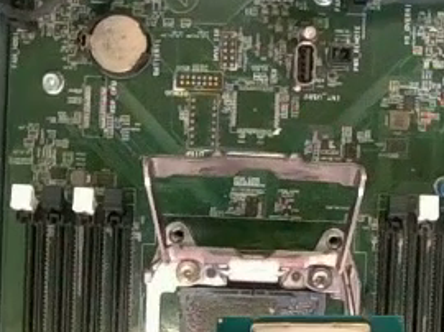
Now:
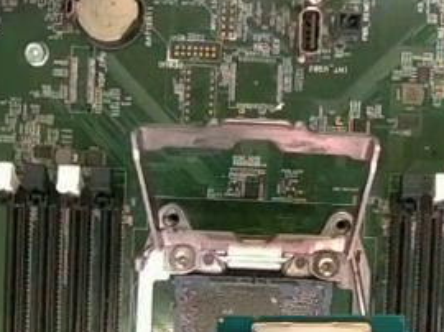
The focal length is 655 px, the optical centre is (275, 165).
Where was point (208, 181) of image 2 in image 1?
[210, 200]
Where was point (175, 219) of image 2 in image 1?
[180, 235]
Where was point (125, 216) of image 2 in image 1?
[135, 232]
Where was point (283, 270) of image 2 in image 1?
[280, 283]
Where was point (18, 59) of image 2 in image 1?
[36, 88]
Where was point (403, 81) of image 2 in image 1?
[391, 108]
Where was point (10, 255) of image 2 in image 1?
[29, 269]
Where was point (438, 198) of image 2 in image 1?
[422, 217]
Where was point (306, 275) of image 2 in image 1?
[301, 287]
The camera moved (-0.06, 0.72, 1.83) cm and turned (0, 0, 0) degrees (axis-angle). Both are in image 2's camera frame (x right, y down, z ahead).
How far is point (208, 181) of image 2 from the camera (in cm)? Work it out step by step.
Same point in image 1: (210, 200)
Lens distortion: small
Without the rotation = (210, 200) rotated by (0, 0, 0) degrees = (210, 200)
Disparity in y = 200 - 181 = 19 px
Pixels from centre = 200 - 165 = 35 px
Depth = (focal length × move down - pixels from centre × move ahead) / disparity = (655 × 0.72 - 35 × 1.83) / 19 = (471.6 - 64.05) / 19 = 407.55 / 19 = 21.4 cm
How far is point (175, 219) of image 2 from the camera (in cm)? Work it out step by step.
Same point in image 1: (180, 235)
Lens distortion: small
Without the rotation = (180, 235) rotated by (0, 0, 0) degrees = (180, 235)
Disparity in y = 235 - 219 = 16 px
Pixels from centre = 235 - 165 = 70 px
Depth = (focal length × move down - pixels from centre × move ahead) / disparity = (655 × 0.72 - 70 × 1.83) / 16 = (471.6 - 128.1) / 16 = 343.5 / 16 = 21.5 cm
